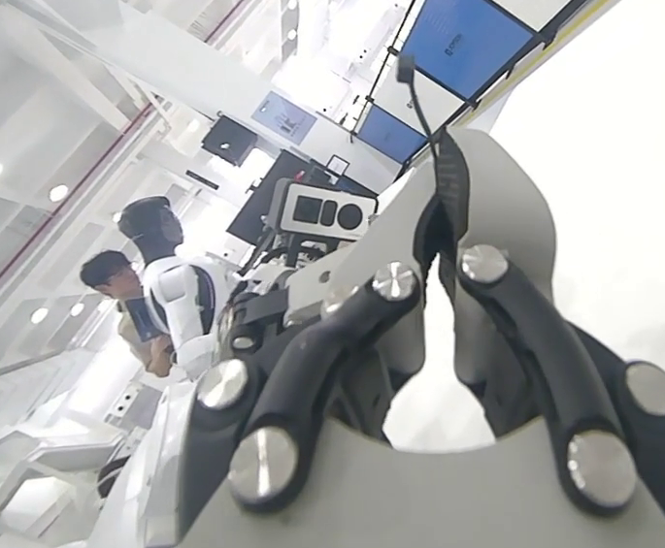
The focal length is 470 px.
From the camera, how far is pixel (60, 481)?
approx. 346.1 in
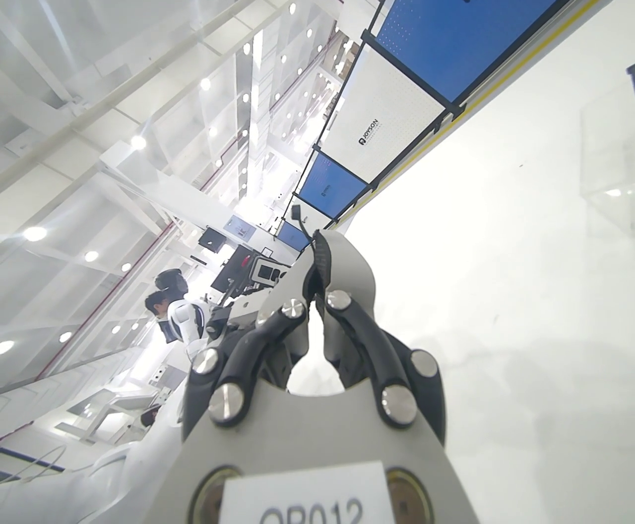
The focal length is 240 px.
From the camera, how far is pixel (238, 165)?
approx. 302.1 in
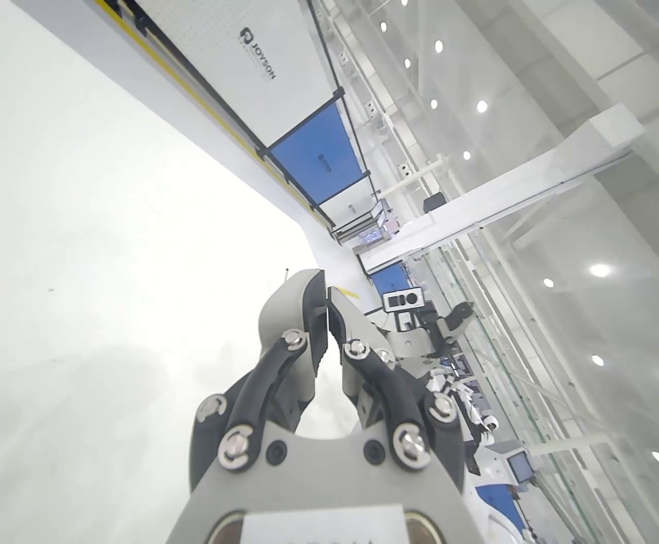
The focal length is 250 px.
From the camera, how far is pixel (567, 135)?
approx. 95.6 in
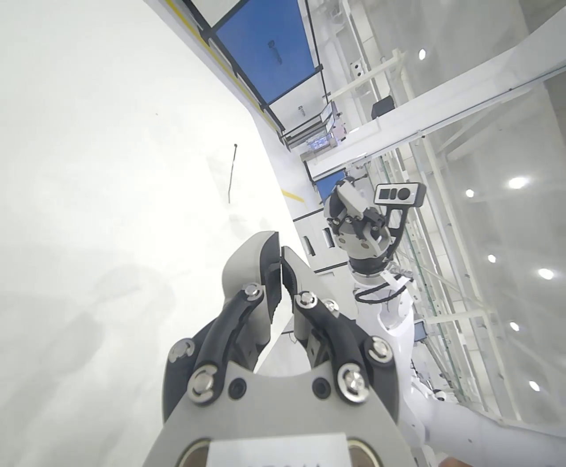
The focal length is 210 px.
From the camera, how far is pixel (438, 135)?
approx. 140.9 in
